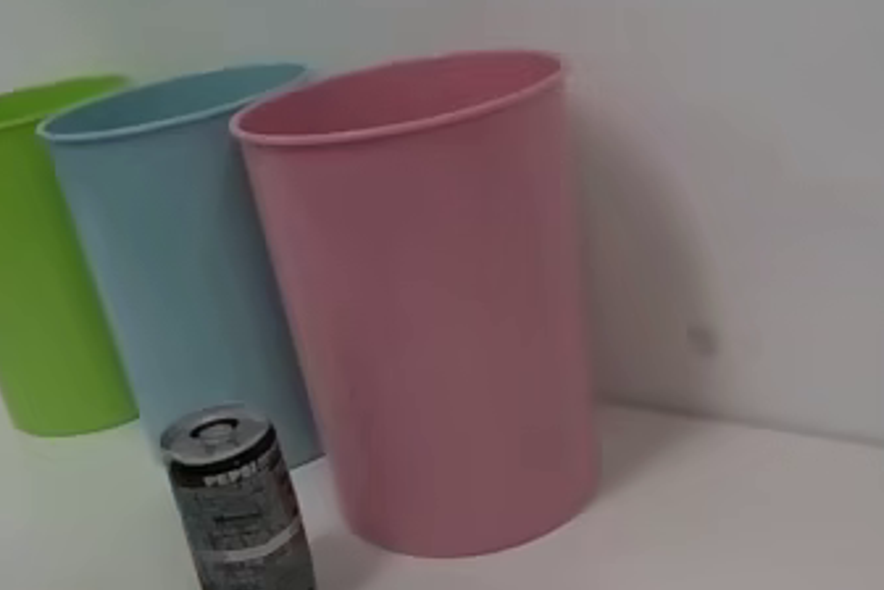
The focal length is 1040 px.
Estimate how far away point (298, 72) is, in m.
0.641
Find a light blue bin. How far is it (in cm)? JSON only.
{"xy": [185, 256], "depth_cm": 57.0}
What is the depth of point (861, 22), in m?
0.468
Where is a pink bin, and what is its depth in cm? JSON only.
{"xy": [438, 293], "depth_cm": 46.2}
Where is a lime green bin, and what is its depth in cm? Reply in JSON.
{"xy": [17, 248], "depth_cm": 67.4}
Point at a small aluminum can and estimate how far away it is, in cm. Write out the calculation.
Position in the image: (240, 522)
Edges: (188, 538), (299, 504)
Span in pixels = √((299 - 188)² + (538 - 504)²) = 116 px
Real span ≈ 5.3 cm
Distance = focal length · real span / span in pixels = 1040 · 5.3 / 116 = 47.5 cm
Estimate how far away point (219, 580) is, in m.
0.481
